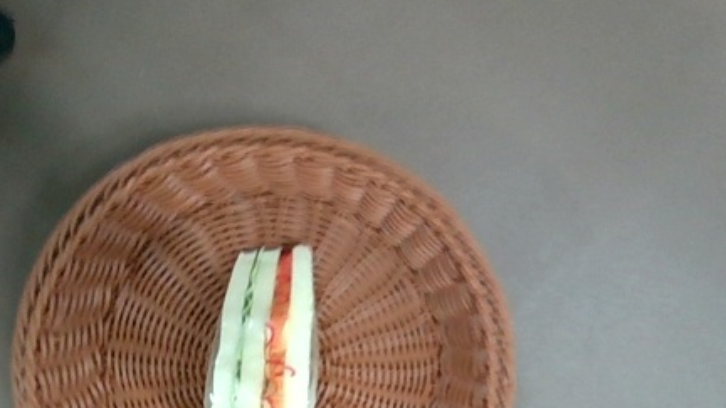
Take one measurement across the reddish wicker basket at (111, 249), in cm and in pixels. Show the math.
Actual span ≈ 29.1 cm
Opposite edges: (12, 368), (513, 368)
Apparent span = 513 - 12 = 501 px
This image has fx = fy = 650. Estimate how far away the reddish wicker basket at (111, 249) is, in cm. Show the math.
Distance = focal length × actual span / apparent span = 650 × 29.1 / 501 = 37.8 cm
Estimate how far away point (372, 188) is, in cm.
38.3
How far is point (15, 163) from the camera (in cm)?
40.5
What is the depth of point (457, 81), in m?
0.41
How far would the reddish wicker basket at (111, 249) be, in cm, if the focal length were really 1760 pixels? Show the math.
Distance = focal length × actual span / apparent span = 1760 × 29.1 / 501 = 102.2 cm
